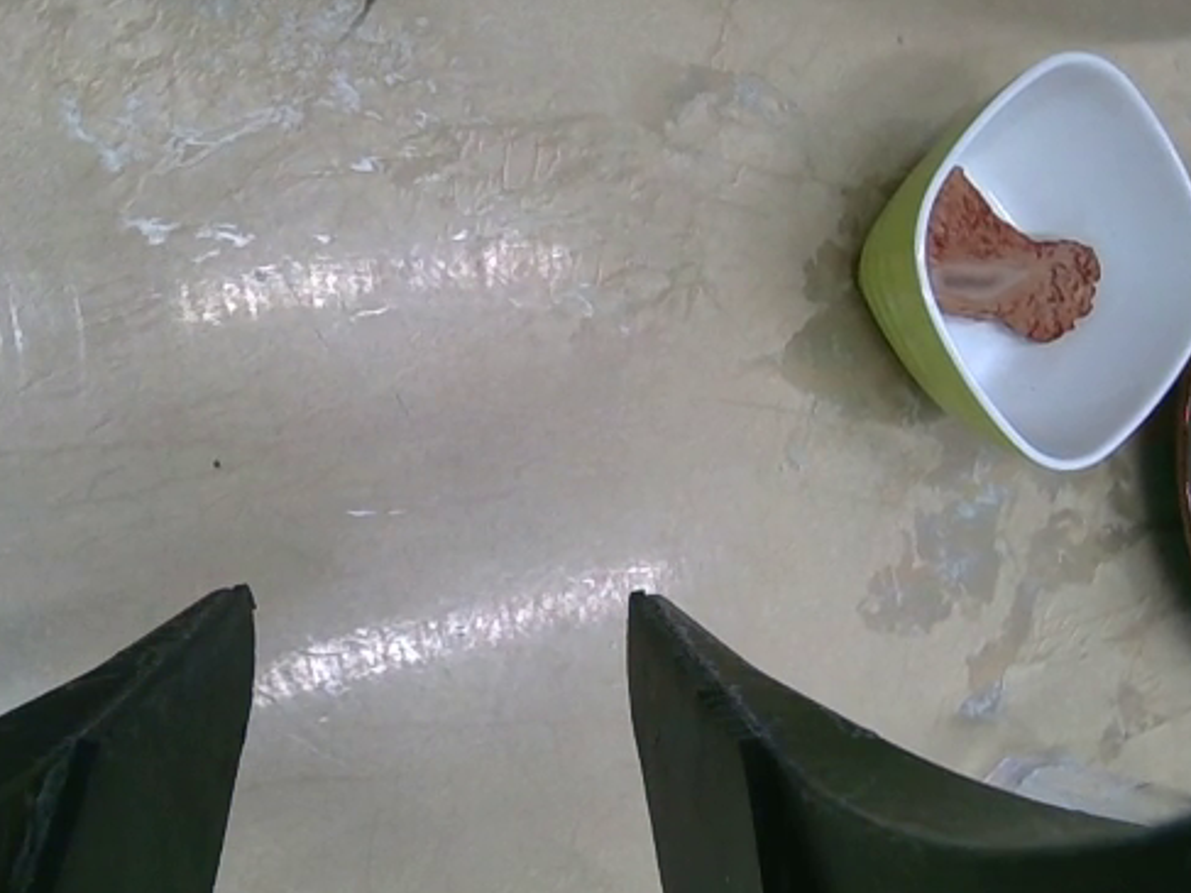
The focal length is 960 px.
Width of the small bowl at x=1069, y=152 please.
10.1 cm.

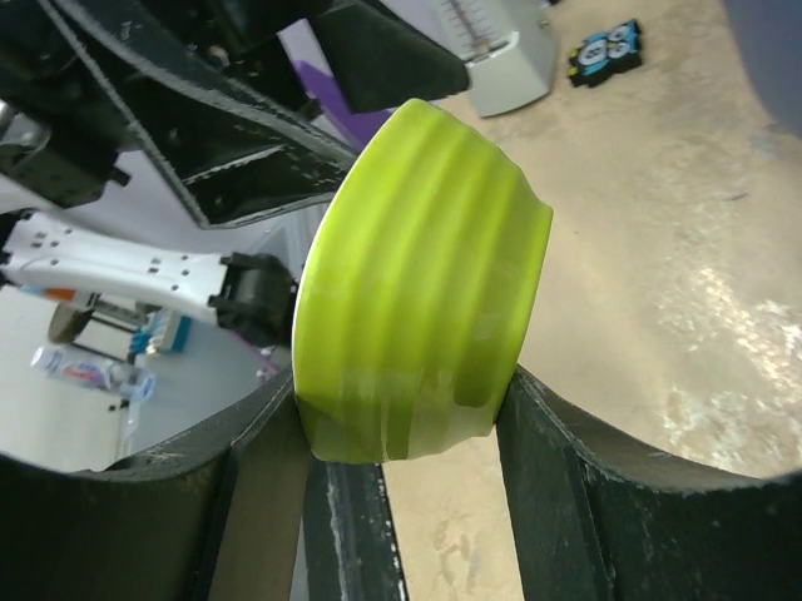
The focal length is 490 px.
Width of the glossy bowl please.
5.2 cm.

